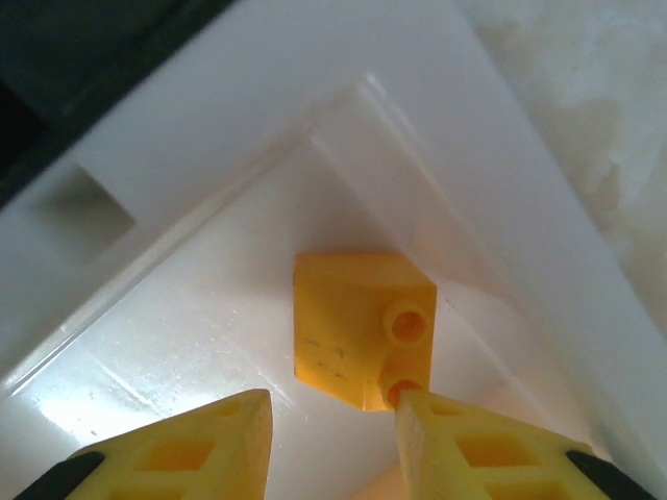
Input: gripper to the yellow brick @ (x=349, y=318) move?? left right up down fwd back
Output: 0.1 in right; 0.7 in up; 0.4 in forward.
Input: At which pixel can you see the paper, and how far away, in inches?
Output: No paper in this image.
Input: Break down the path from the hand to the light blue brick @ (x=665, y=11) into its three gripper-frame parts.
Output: Light blue brick not found.
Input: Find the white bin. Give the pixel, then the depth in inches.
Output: (x=208, y=135), 4.1 in
